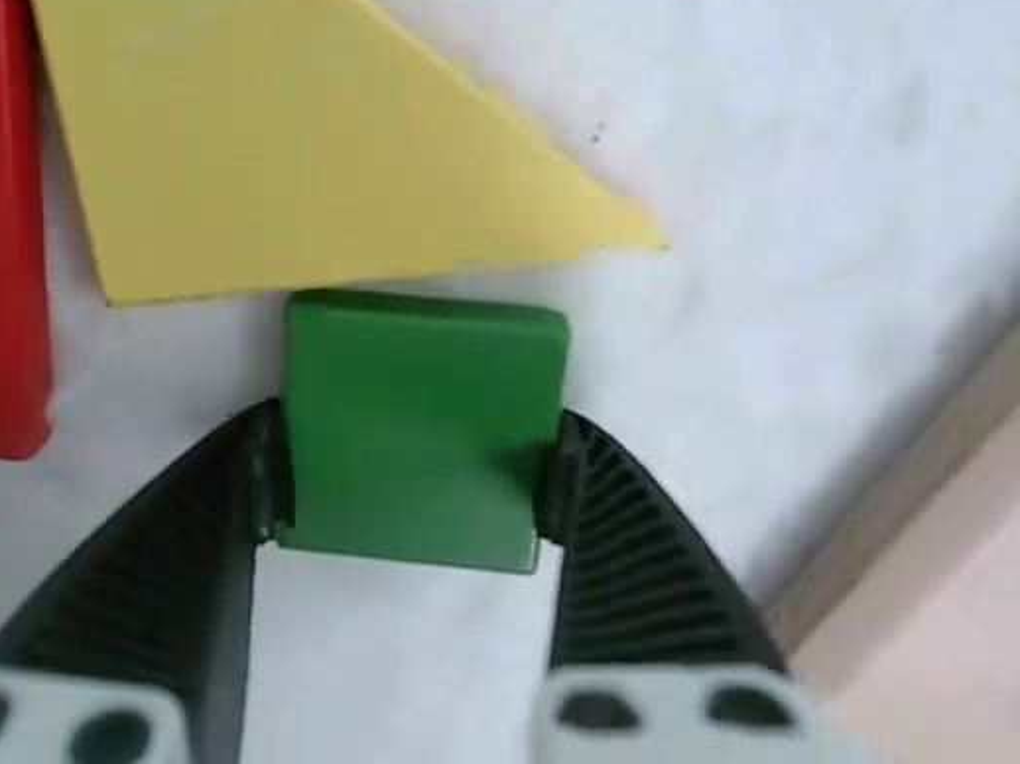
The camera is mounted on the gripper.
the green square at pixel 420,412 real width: 36 mm.
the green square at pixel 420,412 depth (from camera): 118 mm.
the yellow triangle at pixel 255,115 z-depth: 105 mm.
